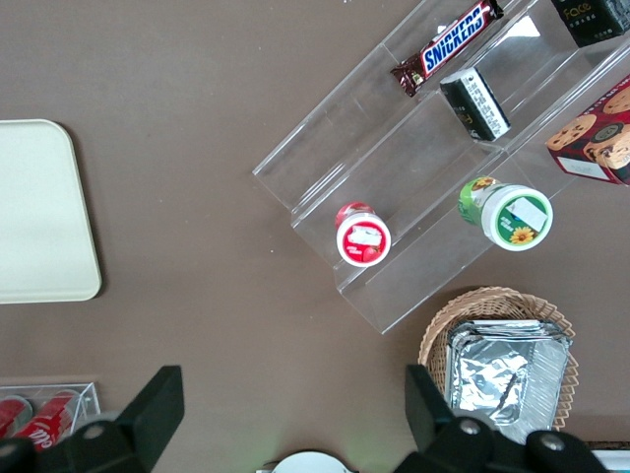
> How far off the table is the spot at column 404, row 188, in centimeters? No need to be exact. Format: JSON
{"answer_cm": 8}
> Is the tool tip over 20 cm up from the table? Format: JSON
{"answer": true}
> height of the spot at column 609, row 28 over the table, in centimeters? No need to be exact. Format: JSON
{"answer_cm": 14}
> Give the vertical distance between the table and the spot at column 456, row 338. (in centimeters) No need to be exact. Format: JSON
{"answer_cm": 8}
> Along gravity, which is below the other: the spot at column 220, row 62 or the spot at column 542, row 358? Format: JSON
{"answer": "spot at column 220, row 62"}
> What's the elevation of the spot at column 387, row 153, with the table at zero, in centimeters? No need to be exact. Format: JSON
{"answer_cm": 7}
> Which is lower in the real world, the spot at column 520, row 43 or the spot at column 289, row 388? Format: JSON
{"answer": "spot at column 289, row 388"}
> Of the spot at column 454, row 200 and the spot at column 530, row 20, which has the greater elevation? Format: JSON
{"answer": "spot at column 454, row 200"}
